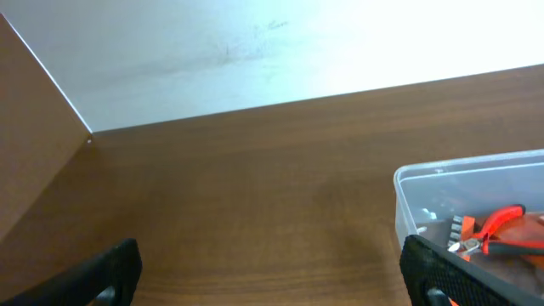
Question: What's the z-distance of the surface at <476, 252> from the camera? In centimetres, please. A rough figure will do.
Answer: About 31 centimetres from the camera.

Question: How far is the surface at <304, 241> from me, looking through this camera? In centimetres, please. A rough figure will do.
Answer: That's 37 centimetres.

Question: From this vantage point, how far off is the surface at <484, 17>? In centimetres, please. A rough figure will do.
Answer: 51 centimetres.

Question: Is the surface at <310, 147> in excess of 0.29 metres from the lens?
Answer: Yes

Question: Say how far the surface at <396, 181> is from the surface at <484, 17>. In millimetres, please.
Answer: About 445 millimetres apart.

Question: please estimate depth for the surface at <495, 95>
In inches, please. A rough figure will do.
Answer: About 20 inches from the camera.

